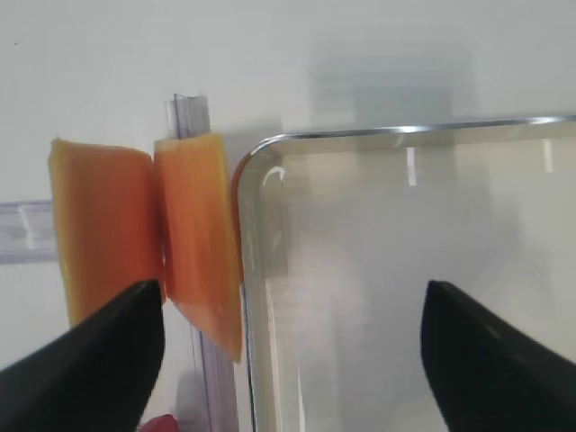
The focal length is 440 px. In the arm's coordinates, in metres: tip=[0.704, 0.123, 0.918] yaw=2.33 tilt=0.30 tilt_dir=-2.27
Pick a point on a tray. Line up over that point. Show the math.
Tray: pixel (356, 216)
Where the gripper would land: (296, 230)
Gap right in the picture ≈ 0.033 m
Gap up in the picture ≈ 0.007 m
Picture right, in the arm's axes = (cos(yaw), sin(yaw)) = (cos(2.33), sin(2.33)) = (-0.688, 0.725)
Picture up, in the arm's axes = (-sin(yaw), cos(yaw)) = (-0.725, -0.688)
Move = gap right · picture right + gap up · picture up = 0.033 · (-0.688, 0.725) + 0.007 · (-0.725, -0.688) = (-0.028, 0.019) m
New position = tip + move = (0.704, 0.123) + (-0.028, 0.019) = (0.676, 0.142) m
Distance to move = √((-0.028)² + 0.019²) = 0.034 m
Lined up before moving (within 0.02 m)? 0.034 ≥ 0.02, so no
